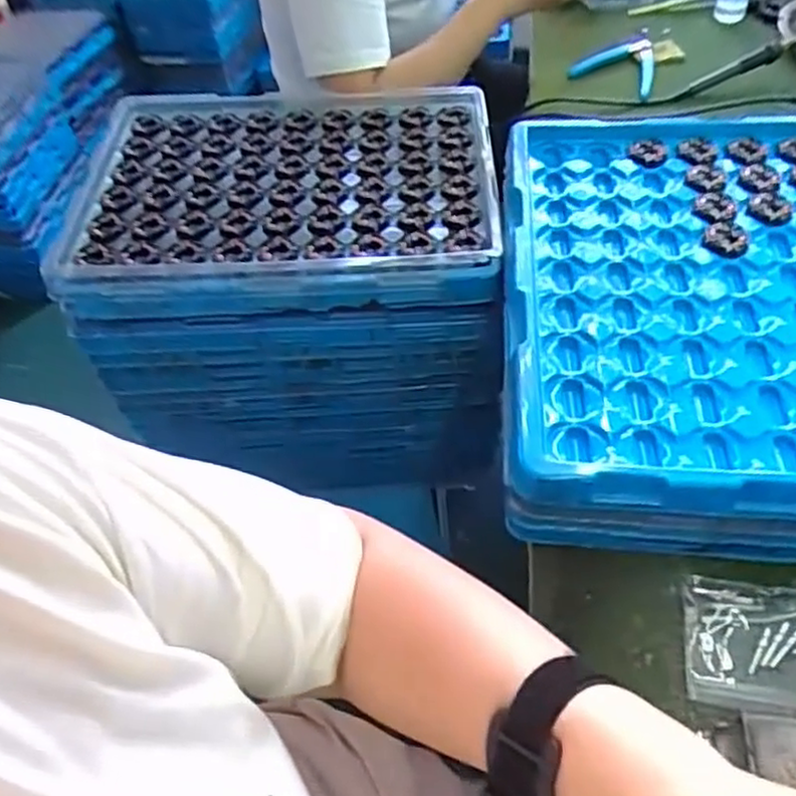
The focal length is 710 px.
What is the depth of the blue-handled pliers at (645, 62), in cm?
80.8
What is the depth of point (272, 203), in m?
0.637
